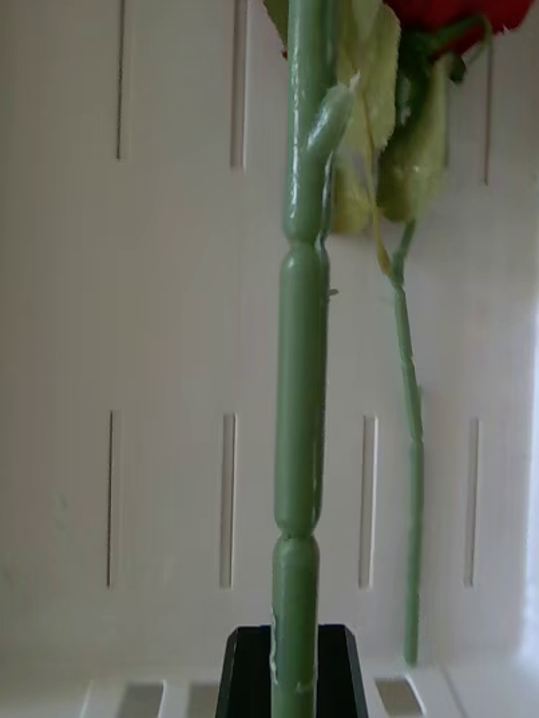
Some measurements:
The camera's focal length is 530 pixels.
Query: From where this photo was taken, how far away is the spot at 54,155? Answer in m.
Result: Roughly 0.218 meters.
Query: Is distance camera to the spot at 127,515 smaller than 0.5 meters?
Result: Yes.
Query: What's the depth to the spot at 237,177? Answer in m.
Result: Roughly 0.222 meters.
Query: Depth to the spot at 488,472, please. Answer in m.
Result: Roughly 0.226 meters.
